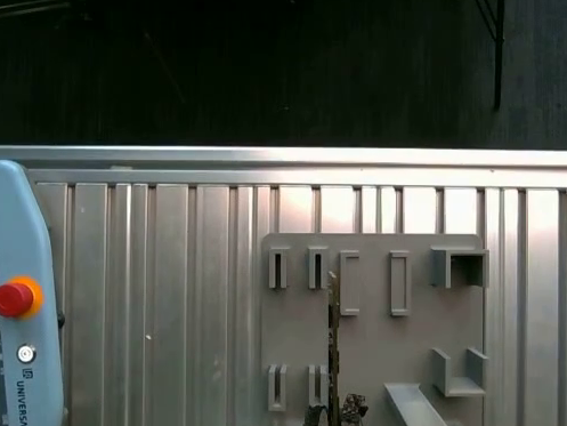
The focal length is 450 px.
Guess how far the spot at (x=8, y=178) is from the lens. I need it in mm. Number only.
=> 407
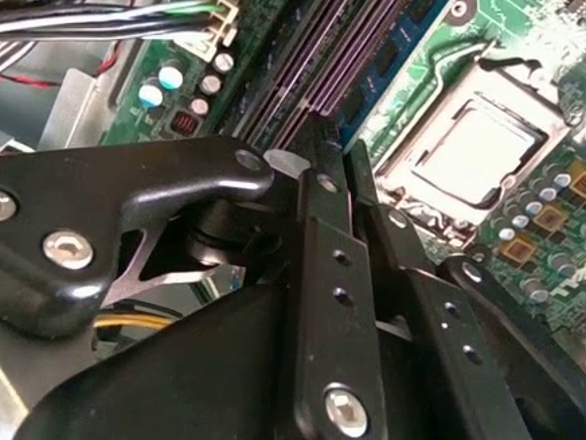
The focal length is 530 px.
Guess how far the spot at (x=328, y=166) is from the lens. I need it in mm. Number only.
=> 136
